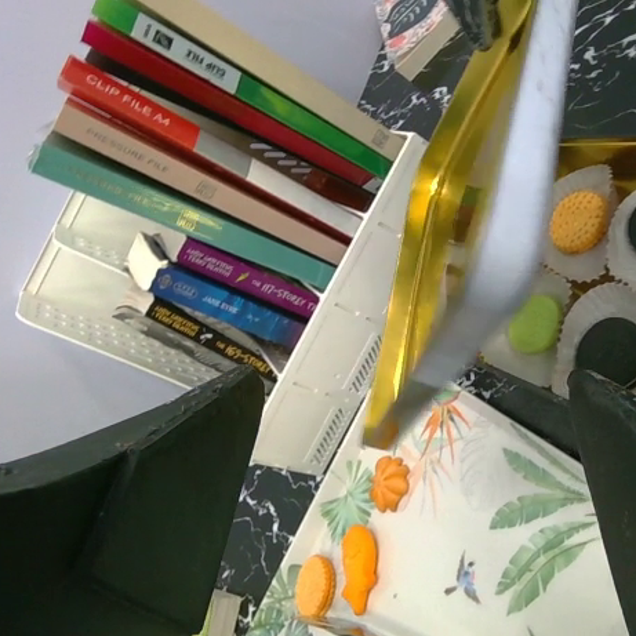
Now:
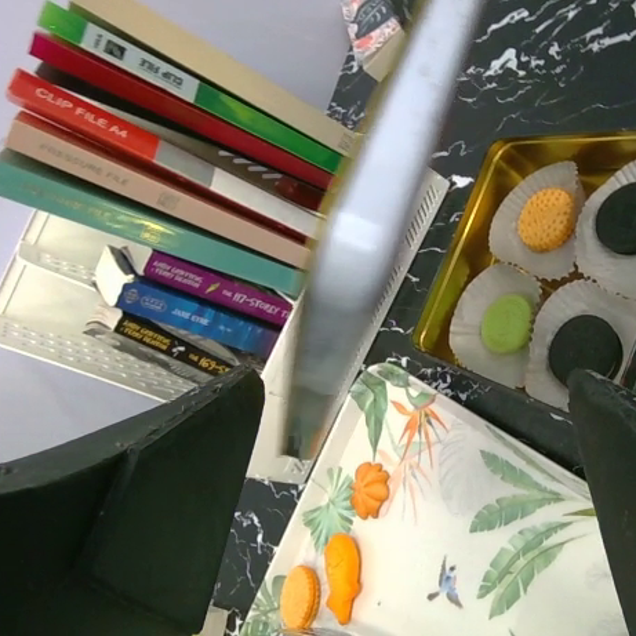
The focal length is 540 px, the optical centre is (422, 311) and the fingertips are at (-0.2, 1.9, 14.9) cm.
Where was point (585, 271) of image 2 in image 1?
[617, 274]
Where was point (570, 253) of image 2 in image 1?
[601, 255]
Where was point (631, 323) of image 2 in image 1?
out of view
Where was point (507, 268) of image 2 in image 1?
[537, 268]
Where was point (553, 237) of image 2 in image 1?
[584, 240]
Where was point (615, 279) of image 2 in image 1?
out of view
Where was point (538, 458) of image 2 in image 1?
[563, 458]
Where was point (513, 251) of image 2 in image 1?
[544, 252]
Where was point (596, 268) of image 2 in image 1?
[628, 271]
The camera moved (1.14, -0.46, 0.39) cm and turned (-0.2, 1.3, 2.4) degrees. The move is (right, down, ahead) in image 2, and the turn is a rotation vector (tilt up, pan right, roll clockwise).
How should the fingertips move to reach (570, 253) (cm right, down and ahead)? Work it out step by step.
In image 1: (601, 255)
Lens distortion: small
Corrected for the turn = (601, 255) rotated by (0.2, -1.3, -2.4) degrees = (585, 246)
Parallax in x = 585 - 570 = 15 px
Pixels from centre = 585 - 422 = 163 px
Depth = (focal length · move right - pixels from centre · move ahead) / parallax = (540 · 1.14 - 163 · 0.39) / 15 = (615.6 - 63.57) / 15 = 552.03 / 15 = 36.8 cm
Right of the camera = (x - centre x) · depth / focal length = (570 - 422) · 36.8 / 540 = 10.1 cm
Down from the camera = (y - centre y) · depth / focal length = (253 - 311) · 36.8 / 540 = -4.0 cm
From the fingertips = (right, down, depth) - fingertips = (10.1, -4.0, 36.8) - (-0.2, 1.9, 14.9) = (10.3, -5.9, 21.9) cm
If I closed now, would that point be between the fingertips? no
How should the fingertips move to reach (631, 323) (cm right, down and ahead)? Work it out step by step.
In image 1: out of view, so can't triangulate
Depth ≈ 30.9 cm
Right of the camera = (x - centre x) · depth / focal length = (631 - 422) · 30.9 / 540 = 12.0 cm
Down from the camera = (y - centre y) · depth / focal length = (323 - 311) · 30.9 / 540 = 0.7 cm
From the fingertips = (right, down, depth) - fingertips = (12.0, 0.7, 30.9) - (-0.2, 1.9, 14.9) = (12.2, -1.2, 16.0) cm
If I closed now, would that point be between the fingertips? no
